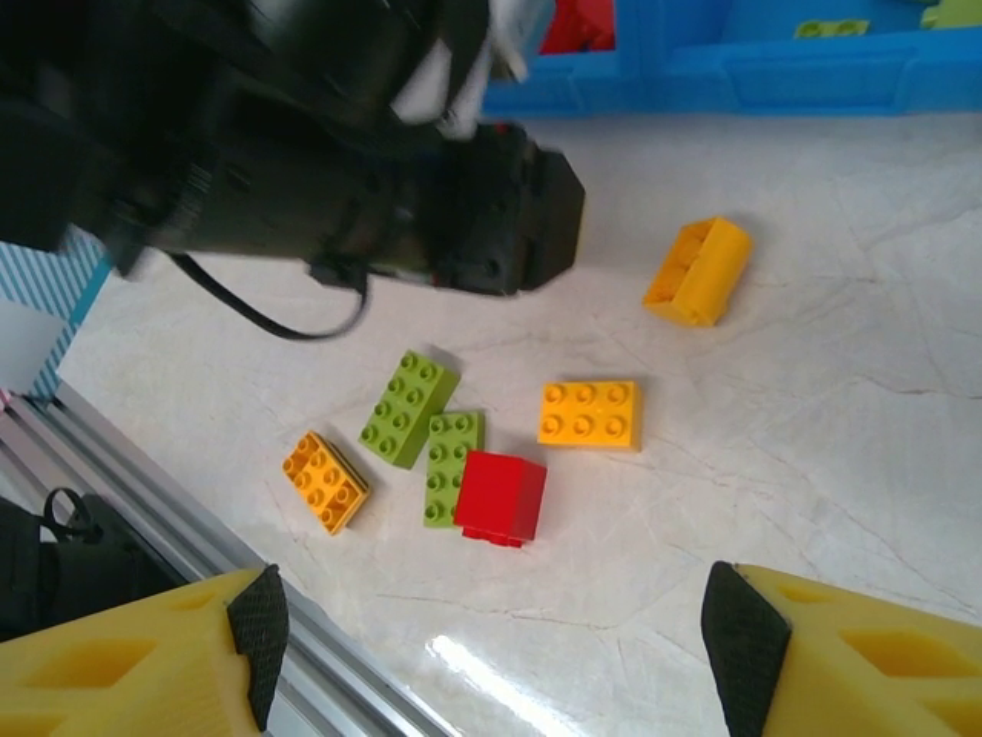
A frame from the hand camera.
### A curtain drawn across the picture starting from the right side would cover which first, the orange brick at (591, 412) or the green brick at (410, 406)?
the orange brick

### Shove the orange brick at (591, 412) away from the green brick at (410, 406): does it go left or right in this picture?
right

